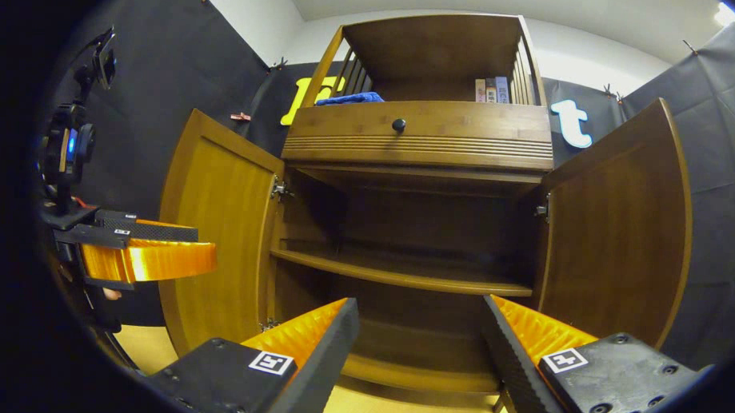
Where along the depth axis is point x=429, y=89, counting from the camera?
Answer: Around 90.1 centimeters.
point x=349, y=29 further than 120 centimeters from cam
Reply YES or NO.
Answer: NO
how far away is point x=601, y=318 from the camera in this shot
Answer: 16.2 centimeters, roughly.
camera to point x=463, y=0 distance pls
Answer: The depth is 139.5 centimeters.
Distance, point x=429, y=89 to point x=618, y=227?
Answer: Just about 92.6 centimeters.
